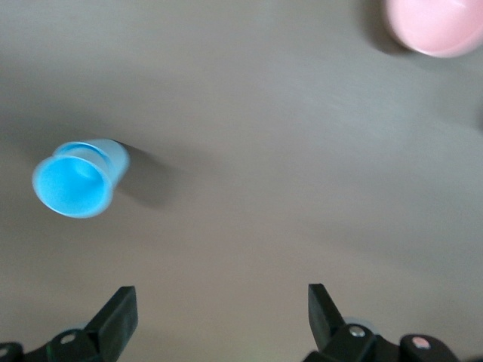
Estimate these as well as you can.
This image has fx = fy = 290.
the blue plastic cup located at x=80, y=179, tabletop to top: 5.2 inches
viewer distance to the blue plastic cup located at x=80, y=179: 15.4 inches
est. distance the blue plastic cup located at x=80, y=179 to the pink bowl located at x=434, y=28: 20.3 inches
